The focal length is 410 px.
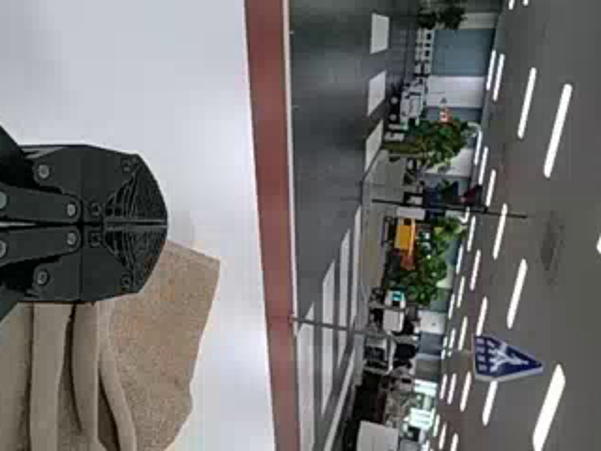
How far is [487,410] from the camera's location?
22.496 ft

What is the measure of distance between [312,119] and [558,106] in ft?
13.50

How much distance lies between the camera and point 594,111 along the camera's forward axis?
444.5 cm

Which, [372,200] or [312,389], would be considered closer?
[312,389]

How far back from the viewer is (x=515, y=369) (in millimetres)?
2985

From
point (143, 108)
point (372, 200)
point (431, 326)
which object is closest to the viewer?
point (143, 108)

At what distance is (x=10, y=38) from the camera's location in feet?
0.74

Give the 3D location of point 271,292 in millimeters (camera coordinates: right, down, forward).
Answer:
(-238, 546, 3340)

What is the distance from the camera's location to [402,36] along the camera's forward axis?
9452 mm

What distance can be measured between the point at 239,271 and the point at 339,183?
4.55 metres

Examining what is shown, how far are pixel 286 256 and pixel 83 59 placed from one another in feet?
10.75

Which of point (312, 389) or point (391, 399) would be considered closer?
point (312, 389)

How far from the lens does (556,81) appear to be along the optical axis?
5929 mm

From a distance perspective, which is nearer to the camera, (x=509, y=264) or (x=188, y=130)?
(x=188, y=130)

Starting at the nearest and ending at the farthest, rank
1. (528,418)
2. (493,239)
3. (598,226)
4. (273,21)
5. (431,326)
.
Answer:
(273,21), (598,226), (528,418), (493,239), (431,326)

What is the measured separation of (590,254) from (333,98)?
3.08m

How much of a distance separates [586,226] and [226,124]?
490.6cm

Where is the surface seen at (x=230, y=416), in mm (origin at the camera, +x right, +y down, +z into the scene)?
(-103, 279, 595)

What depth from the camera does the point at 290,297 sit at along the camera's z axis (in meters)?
3.74

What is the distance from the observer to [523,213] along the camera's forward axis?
699.3 cm

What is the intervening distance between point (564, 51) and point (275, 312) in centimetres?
565.4

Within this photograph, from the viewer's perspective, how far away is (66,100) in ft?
0.88

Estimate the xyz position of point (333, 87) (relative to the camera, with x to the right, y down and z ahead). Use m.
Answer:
(0.349, -1.466, 4.304)
